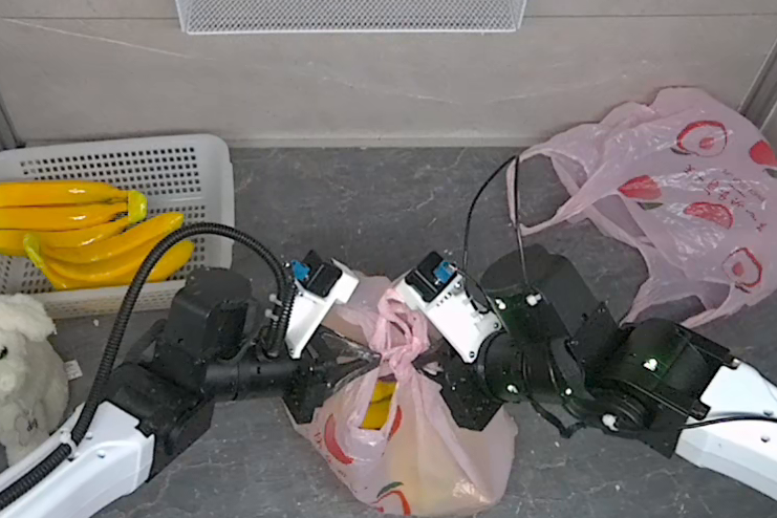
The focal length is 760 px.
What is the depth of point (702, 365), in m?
0.517
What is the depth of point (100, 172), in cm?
111.6
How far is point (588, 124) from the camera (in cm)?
119.7
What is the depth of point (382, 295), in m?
0.687
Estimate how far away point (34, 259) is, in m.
0.957
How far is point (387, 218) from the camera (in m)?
1.145
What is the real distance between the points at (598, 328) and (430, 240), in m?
0.550
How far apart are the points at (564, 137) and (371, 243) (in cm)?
33.8
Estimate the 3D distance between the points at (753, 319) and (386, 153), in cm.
57.5
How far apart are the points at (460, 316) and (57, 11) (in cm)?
76.1
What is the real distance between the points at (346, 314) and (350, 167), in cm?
44.1
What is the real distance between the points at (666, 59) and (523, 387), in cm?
73.6
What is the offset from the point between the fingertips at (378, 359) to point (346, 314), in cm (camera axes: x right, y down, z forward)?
-3.1, -3.9, 4.1
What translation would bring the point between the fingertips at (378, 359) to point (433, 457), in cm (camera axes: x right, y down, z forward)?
5.6, 10.0, 0.7
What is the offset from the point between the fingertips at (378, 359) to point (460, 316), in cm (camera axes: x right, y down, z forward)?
6.4, -5.8, -11.3
